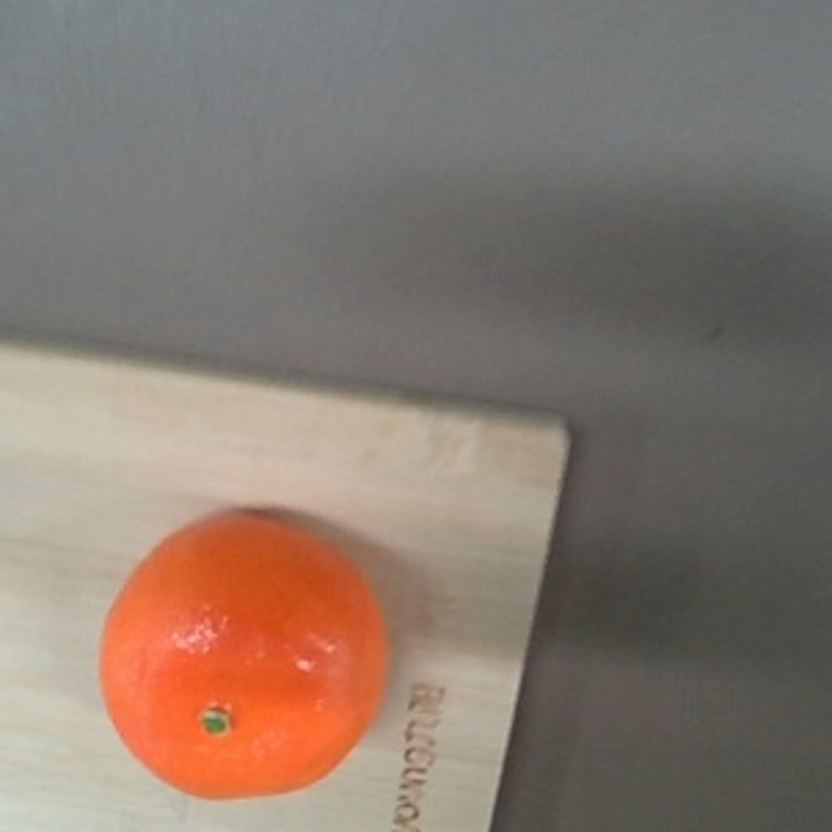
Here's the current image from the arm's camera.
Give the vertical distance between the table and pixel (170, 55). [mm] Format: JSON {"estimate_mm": 0}
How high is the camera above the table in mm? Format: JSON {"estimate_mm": 298}
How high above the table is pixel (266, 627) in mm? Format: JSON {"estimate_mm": 63}
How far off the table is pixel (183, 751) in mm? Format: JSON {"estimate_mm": 68}
